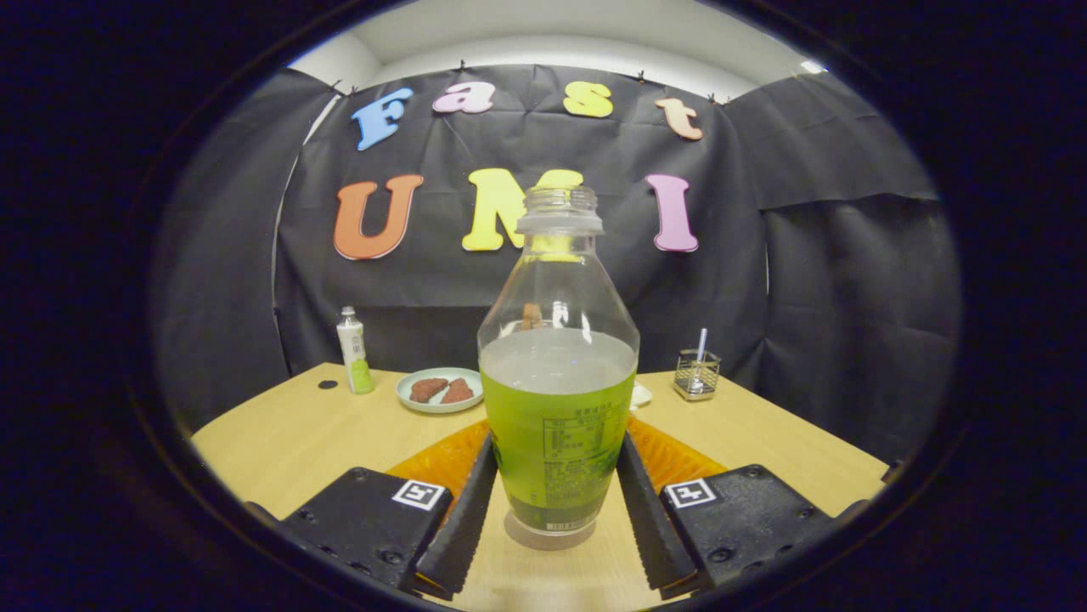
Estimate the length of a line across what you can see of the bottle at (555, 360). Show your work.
Real size ≈ 5.8 cm
Endpoints: (480, 362), (636, 359)
Apparent size = sqrt((636 - 480)^2 + (362 - 359)^2) = 156 px
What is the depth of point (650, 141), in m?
0.701
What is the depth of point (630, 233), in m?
0.718
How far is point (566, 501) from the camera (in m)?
0.098
